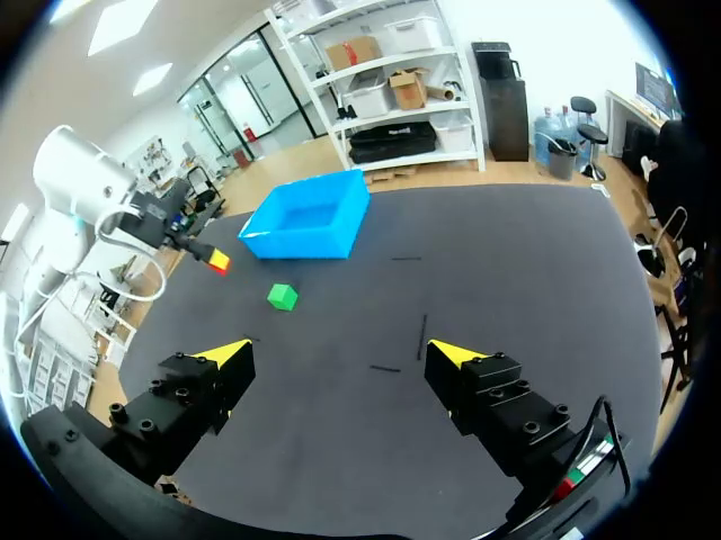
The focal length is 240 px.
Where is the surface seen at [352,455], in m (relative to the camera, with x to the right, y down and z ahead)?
(0.004, 0.206, 0.193)

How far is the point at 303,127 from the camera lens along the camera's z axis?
136.21 inches

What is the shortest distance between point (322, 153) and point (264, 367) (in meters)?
2.922

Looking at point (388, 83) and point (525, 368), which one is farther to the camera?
point (388, 83)

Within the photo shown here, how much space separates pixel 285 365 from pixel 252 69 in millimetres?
4381

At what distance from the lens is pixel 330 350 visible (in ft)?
0.962

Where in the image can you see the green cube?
(283, 295)

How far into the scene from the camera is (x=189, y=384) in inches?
2.37

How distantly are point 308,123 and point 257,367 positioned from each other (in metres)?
3.885

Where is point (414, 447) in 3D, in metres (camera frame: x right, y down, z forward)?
(0.066, 0.186, 0.179)

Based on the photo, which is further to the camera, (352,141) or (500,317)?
(352,141)

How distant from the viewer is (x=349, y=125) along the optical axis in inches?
62.24

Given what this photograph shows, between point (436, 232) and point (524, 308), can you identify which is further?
point (436, 232)

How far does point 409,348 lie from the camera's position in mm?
258

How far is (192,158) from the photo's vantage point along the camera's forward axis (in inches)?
141.89

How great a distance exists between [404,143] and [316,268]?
5.389ft

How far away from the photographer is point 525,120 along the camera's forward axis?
115.9 centimetres

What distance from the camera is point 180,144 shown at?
3522 millimetres
